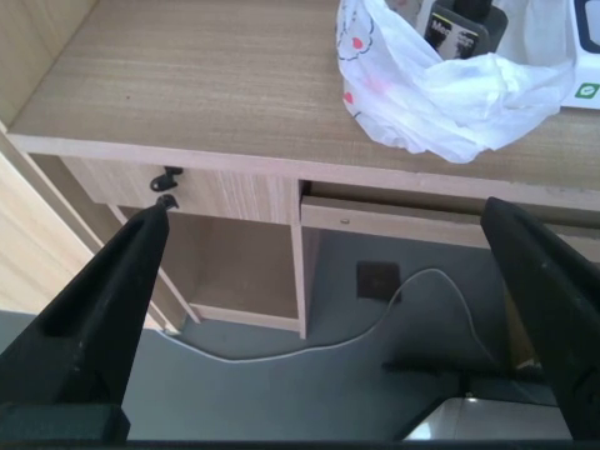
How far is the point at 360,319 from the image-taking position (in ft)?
3.476

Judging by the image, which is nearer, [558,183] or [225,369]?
[558,183]

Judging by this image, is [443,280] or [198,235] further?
[443,280]

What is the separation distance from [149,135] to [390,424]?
824mm

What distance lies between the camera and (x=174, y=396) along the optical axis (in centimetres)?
96.0

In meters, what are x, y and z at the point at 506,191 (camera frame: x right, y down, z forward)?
(0.205, -0.032, 0.413)

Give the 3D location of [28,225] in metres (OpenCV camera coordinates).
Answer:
(-0.406, 0.001, 0.590)

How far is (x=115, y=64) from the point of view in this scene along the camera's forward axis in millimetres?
496

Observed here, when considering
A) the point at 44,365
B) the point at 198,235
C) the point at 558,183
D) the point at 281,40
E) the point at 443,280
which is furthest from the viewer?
the point at 443,280

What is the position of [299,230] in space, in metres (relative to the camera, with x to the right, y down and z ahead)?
(-0.002, 0.009, 0.581)

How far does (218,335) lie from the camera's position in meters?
1.041

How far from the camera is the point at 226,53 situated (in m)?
0.504

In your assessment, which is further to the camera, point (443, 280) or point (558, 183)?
point (443, 280)

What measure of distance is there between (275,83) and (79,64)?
24.9 centimetres

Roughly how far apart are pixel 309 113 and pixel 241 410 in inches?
29.95

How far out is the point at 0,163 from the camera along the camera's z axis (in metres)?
0.462

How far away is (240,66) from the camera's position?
19.26 inches

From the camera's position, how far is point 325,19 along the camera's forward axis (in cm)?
54.1

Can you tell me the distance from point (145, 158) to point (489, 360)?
0.934 meters

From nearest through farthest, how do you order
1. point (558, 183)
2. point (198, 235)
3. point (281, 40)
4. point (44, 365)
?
point (44, 365) → point (558, 183) → point (281, 40) → point (198, 235)

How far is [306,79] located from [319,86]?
0.76 inches

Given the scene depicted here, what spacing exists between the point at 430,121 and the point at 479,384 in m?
0.830

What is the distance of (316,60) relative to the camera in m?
0.495
